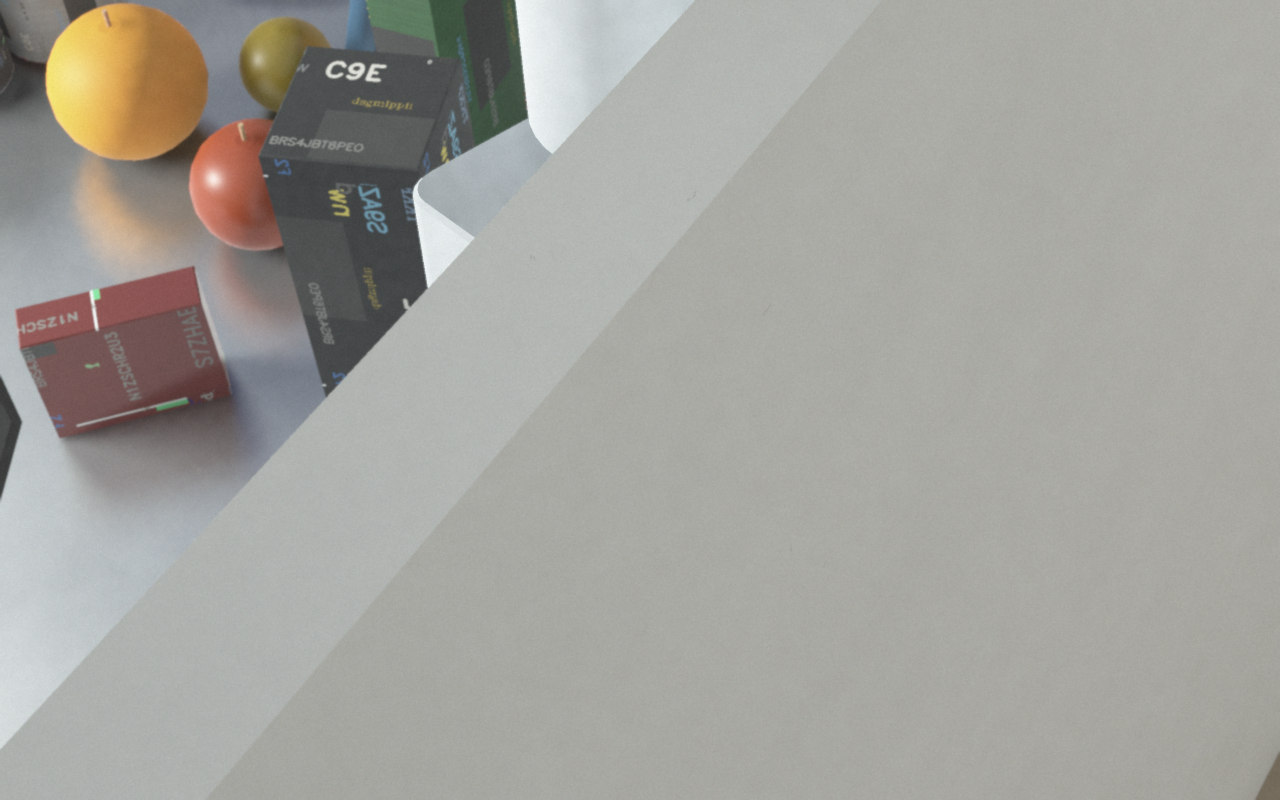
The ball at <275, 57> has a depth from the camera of 109.1 centimetres.
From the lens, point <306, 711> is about 19.4 centimetres away.
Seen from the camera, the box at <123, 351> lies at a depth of 95.9 centimetres.
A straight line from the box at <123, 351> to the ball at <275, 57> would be 21.2 centimetres long.
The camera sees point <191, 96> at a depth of 108.0 centimetres.
